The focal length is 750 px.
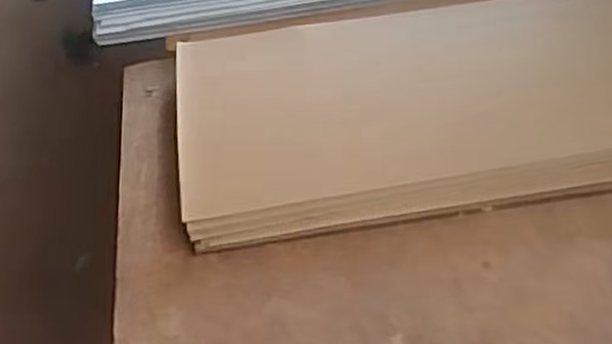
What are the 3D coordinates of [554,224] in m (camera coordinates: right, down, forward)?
(0.214, 0.045, 0.638)

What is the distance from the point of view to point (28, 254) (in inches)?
59.44

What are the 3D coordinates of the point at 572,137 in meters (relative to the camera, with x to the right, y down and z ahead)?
(0.236, -0.030, 0.650)

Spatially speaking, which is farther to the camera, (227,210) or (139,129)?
(139,129)

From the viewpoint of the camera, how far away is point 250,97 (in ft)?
2.369

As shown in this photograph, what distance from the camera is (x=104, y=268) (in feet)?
4.867

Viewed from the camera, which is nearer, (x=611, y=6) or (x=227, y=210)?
(x=227, y=210)

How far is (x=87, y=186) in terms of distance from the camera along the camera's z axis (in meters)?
1.567

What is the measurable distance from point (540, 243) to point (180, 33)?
418 millimetres

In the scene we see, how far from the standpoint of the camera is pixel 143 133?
28.70 inches

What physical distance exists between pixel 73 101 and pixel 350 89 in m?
1.095

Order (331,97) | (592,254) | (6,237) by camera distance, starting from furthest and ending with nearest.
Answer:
(6,237) > (331,97) > (592,254)

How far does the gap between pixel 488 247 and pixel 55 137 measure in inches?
47.68

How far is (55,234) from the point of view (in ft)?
5.007

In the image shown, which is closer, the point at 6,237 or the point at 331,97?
the point at 331,97

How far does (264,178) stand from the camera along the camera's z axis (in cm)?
66.6

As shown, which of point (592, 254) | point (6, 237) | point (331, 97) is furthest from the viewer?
point (6, 237)

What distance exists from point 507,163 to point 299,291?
0.209 m

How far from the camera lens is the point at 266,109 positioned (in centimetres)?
71.1

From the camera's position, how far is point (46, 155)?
162.1 centimetres

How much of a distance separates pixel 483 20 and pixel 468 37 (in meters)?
0.030

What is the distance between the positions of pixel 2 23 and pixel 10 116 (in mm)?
276

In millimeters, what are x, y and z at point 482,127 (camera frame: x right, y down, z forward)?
(159, -40, 669)
